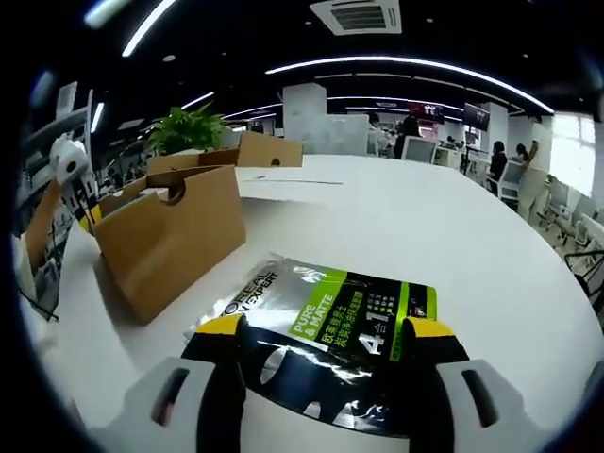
1. Check: pixel x=392, y=160 nearer than 100cm to camera? (Y/N)
Y
2. From the camera's point of view, which is nearer: pixel x=296, y=312 or pixel x=413, y=74? Reply in plain English.
pixel x=296, y=312
3. Along the viewing direction, how far away is pixel x=159, y=298? Reply in plain English.
The depth is 11.8cm.
4. Which has the larger depth value, pixel x=416, y=280 or pixel x=319, y=107? Reply in plain English.
Pixel x=319, y=107 sits farther back.
5. Let me know the depth of pixel x=172, y=343. Reply in plain English.
Depth: 9.7cm.
